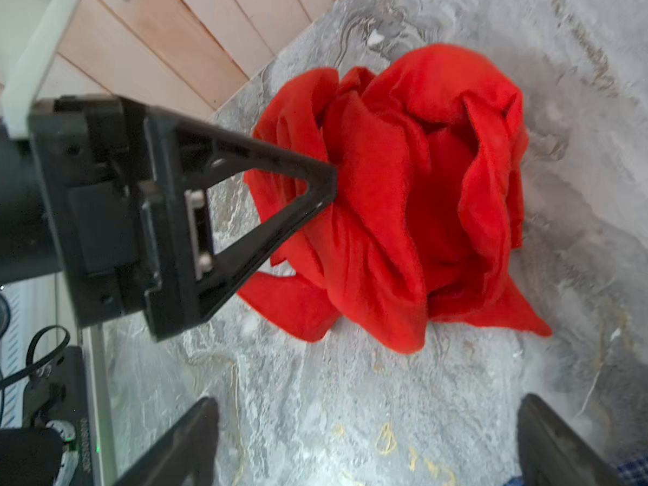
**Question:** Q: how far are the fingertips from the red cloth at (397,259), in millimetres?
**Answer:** 81

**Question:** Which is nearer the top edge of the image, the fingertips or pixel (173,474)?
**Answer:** the fingertips

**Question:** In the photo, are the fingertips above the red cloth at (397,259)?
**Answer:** no

